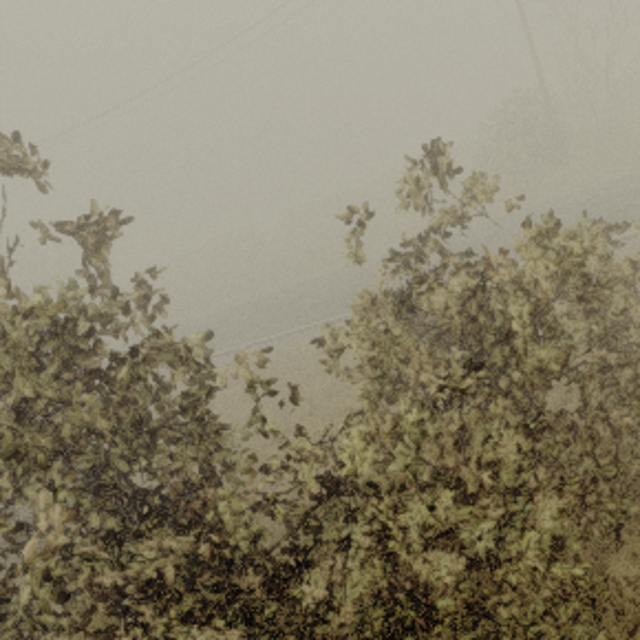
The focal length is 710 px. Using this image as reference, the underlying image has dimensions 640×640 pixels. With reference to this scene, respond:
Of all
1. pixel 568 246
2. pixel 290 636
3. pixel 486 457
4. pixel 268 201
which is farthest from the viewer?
pixel 268 201

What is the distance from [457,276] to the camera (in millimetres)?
7612

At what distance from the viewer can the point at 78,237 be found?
7926mm

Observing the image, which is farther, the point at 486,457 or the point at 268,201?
the point at 268,201

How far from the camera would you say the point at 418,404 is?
539 centimetres

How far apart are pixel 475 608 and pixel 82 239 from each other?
544cm

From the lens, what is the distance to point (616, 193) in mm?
24413

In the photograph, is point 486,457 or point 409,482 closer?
point 486,457

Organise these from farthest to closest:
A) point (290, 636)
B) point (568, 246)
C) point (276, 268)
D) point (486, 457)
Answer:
point (276, 268) → point (568, 246) → point (290, 636) → point (486, 457)

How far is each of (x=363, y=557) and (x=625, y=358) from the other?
5995 millimetres

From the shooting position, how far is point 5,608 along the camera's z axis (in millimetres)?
7703

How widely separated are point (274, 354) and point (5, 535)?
1960 centimetres

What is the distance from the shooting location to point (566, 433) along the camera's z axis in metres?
7.62

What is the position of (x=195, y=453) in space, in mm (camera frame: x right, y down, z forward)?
(-1284, 1486, 7852)

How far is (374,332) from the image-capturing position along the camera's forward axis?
311 inches

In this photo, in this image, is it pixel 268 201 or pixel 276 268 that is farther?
pixel 268 201

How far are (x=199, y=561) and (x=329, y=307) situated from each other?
21.5m

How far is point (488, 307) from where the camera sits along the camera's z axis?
7.82 m

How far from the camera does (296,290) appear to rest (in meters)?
33.9

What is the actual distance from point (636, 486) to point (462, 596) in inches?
216
